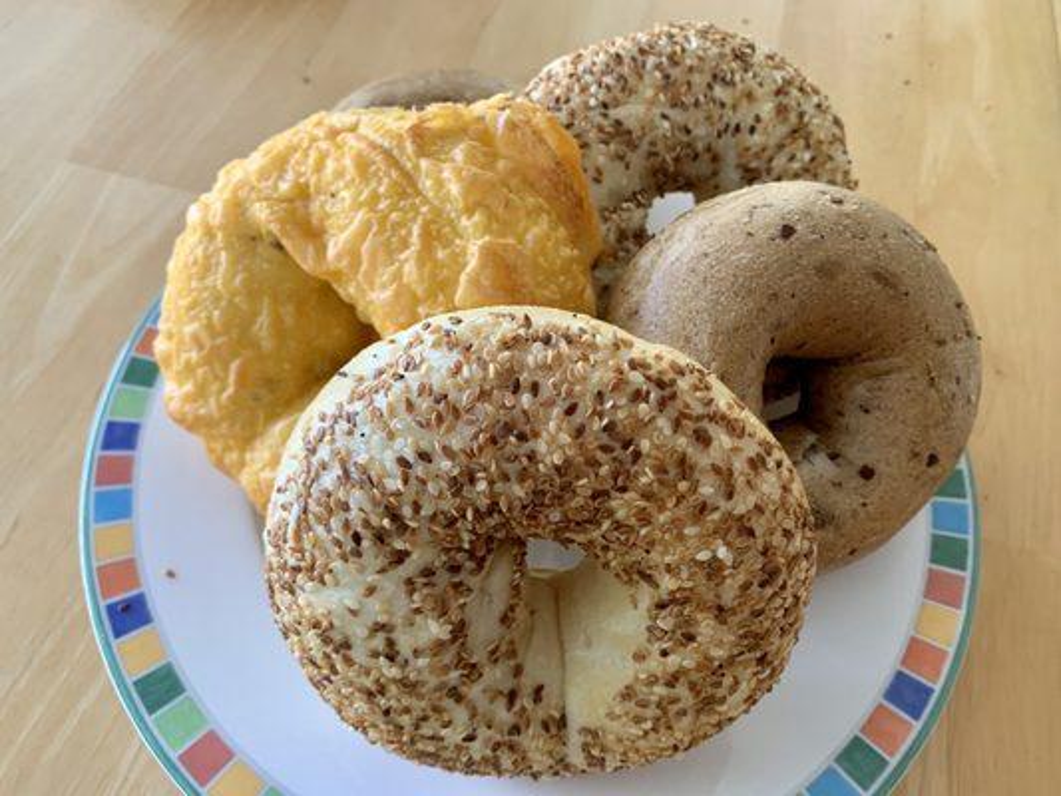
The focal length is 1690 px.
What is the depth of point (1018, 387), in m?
0.467
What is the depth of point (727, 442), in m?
0.346
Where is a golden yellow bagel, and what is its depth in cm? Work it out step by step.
Pixel: (361, 257)
Edge pixels: (162, 369), (568, 138)
Size in the image = √((568 - 162)² + (369 - 138)²) = 467 px
Actual size ≈ 10.8 cm
Distance from the camera = focal length · actual size / size in the image = 1690 · 10.8 / 467 = 39.1 cm
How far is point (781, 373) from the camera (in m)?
0.422
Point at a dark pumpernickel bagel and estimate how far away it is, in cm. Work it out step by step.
Pixel: (823, 333)
Edge pixels: (699, 209), (942, 476)
Size in the image = √((942 - 699)² + (476 - 209)²) = 361 px
Actual size ≈ 8.4 cm
Distance from the camera = focal length · actual size / size in the image = 1690 · 8.4 / 361 = 39.3 cm
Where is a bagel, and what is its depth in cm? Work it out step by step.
Pixel: (468, 522)
Edge pixels: (269, 514), (811, 582)
Size in the image = √((811 - 269)² + (582 - 514)²) = 546 px
Actual size ≈ 11.4 cm
Distance from the camera = focal length · actual size / size in the image = 1690 · 11.4 / 546 = 35.3 cm
